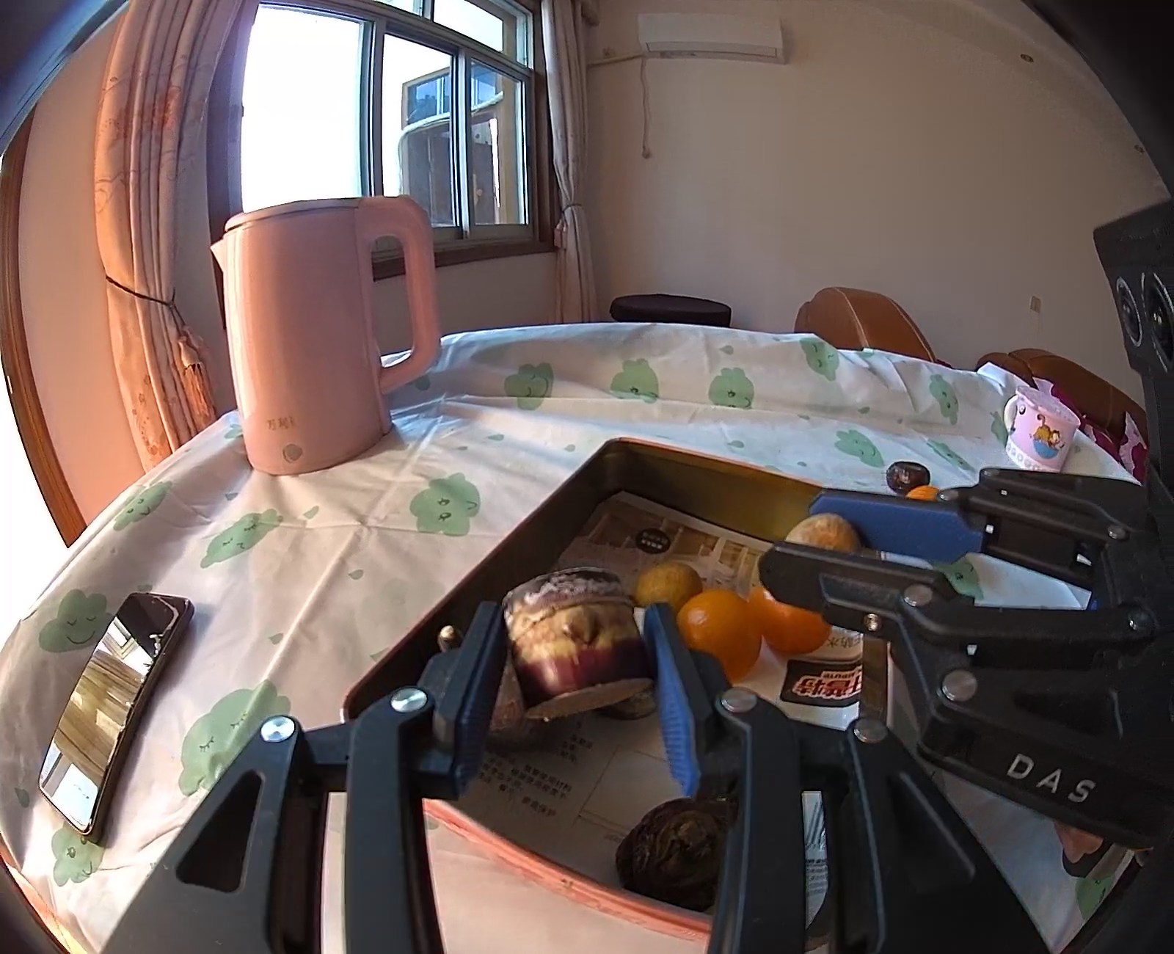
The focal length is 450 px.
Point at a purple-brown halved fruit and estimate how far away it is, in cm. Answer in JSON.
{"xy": [577, 641], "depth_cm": 9.5}
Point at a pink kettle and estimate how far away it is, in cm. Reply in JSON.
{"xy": [312, 382], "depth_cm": 29.2}
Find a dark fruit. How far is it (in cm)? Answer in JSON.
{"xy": [902, 475], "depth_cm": 26.9}
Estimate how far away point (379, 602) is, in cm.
20.1
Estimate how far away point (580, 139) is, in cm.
174.2
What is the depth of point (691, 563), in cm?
22.4
